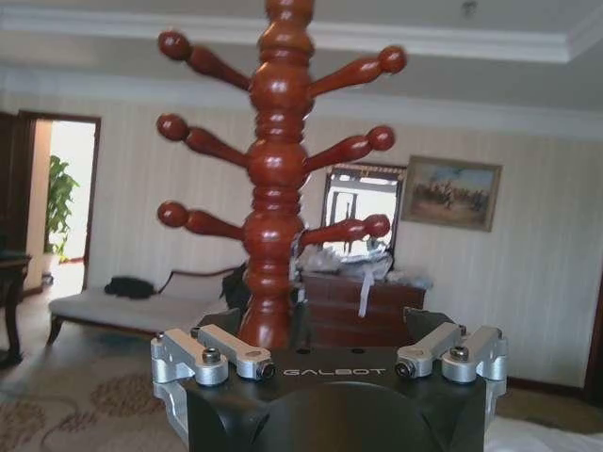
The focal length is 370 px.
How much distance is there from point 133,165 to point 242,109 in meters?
1.28

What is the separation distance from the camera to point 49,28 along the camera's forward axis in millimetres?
2695

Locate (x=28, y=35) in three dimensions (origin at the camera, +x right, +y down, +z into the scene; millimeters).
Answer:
(-2121, -1519, 2852)

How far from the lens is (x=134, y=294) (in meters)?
3.53

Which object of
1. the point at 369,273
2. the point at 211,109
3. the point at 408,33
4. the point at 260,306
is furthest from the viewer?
the point at 211,109

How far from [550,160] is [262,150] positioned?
3685 millimetres

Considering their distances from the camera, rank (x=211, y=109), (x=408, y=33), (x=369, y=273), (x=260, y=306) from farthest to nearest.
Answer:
(x=211, y=109) → (x=369, y=273) → (x=408, y=33) → (x=260, y=306)

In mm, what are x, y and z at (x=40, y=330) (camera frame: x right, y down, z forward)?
(-2427, 925, 3410)

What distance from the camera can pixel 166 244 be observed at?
3.80 meters

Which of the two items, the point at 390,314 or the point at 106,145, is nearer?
the point at 390,314

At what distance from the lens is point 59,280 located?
202.83 inches

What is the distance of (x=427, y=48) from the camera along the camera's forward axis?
7.973ft

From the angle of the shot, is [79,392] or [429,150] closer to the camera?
[79,392]

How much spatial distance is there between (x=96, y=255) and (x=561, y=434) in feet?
13.36

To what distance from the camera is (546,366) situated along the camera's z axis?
11.071 feet

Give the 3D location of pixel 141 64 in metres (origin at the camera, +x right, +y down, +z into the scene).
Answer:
(-1.425, -1.478, 3.261)

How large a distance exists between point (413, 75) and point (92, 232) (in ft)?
11.38

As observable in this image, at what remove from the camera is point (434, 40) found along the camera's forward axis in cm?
241.9

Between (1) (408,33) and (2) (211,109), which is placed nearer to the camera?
(1) (408,33)

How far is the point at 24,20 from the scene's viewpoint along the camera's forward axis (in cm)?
270.8

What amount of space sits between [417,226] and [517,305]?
1.16 meters

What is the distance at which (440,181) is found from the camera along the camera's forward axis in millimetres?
3421

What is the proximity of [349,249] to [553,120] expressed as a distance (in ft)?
7.09
